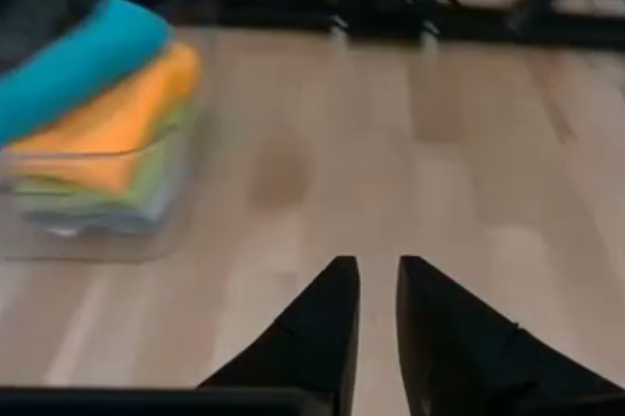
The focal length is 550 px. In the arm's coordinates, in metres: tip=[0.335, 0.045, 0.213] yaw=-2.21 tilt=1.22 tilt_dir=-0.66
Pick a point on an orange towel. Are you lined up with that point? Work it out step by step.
Orange towel: pixel (110, 128)
Where the gripper would land, going straight down: below the image
Gap right in the image ≈ -0.159 m
Gap up in the image ≈ 0.243 m
Image right, in the arm's axes = (cos(yaw), sin(yaw)) = (cos(-2.21), sin(-2.21)) = (-0.597, -0.803)
Image up, in the arm's axes = (-sin(yaw), cos(yaw)) = (0.803, -0.597)
Move = gap right × image right + gap up × image up = -0.159 × (-0.597, -0.803) + 0.243 × (0.803, -0.597) = (0.290, -0.017) m
Target = tip + move = (0.335, 0.045) + (0.290, -0.017) = (0.625, 0.028) m
Distance to move = √(0.290² + (-0.017)²) = 0.290 m
Lined up (within 0.02 m)? 0.290 ≥ 0.02, so no
